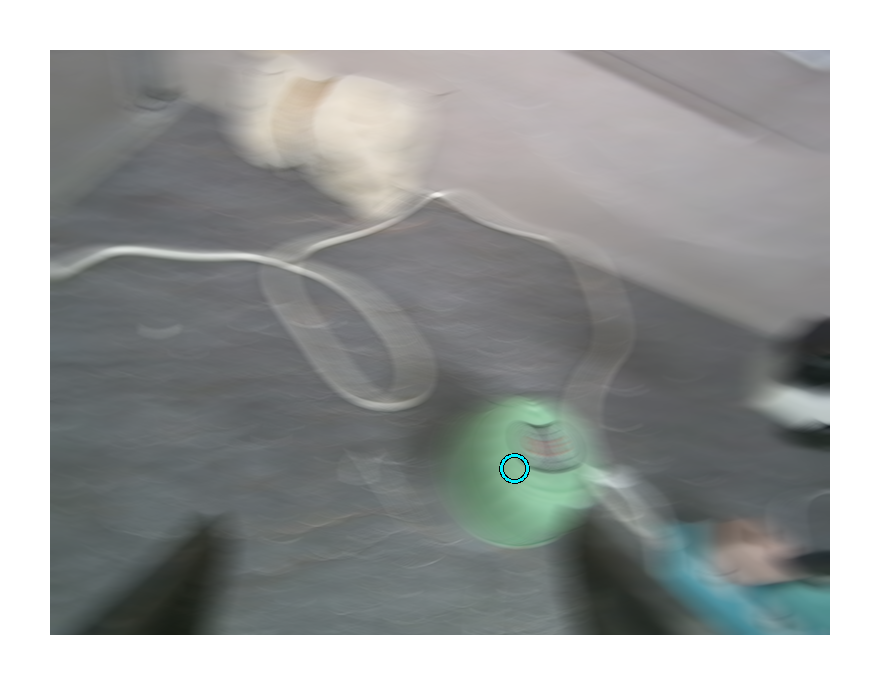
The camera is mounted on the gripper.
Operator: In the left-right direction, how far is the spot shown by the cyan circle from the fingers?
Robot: Right: 71 mm.
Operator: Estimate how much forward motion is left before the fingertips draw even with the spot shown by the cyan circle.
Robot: 106 mm.
